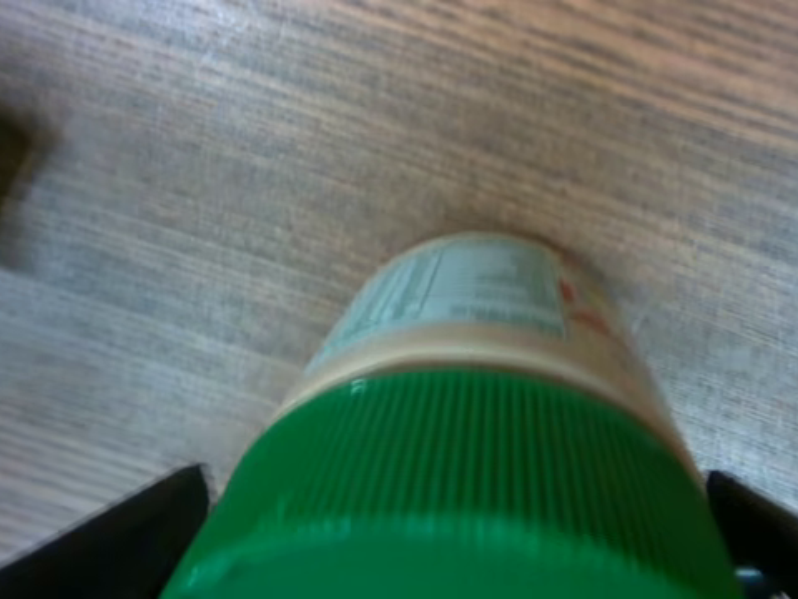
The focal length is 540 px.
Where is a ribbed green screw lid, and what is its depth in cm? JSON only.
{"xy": [451, 481], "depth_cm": 4.9}
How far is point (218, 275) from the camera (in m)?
0.128
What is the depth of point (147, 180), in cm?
12.1
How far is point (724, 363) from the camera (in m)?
0.124
